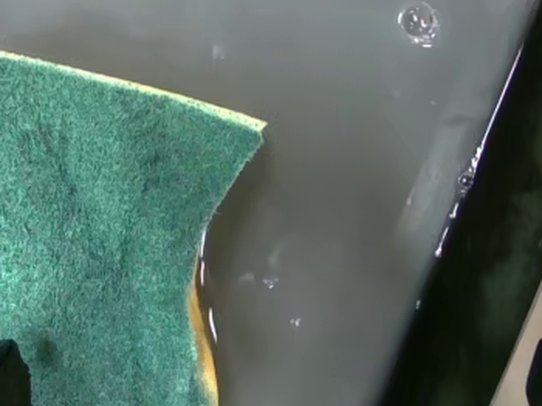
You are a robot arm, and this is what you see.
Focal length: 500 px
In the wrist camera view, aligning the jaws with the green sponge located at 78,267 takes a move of 4.1 centimetres to the left and 1.1 centimetres up.
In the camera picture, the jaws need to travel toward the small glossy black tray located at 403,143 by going up.
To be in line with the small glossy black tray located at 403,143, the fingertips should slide 4.1 centimetres to the right.
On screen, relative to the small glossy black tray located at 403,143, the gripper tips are lower.
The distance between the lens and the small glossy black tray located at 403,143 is 16.2 centimetres.
